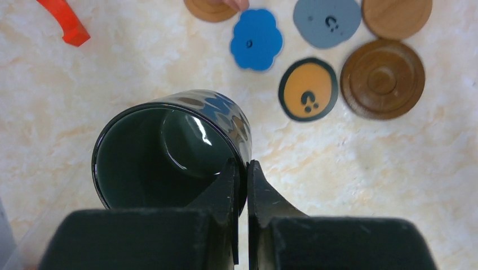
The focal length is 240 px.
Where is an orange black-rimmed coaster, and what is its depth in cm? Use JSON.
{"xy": [309, 85], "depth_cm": 34.2}
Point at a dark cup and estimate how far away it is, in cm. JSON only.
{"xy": [166, 144], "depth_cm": 19.3}
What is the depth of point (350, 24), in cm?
33.0
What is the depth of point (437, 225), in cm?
35.3
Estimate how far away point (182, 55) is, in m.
0.347
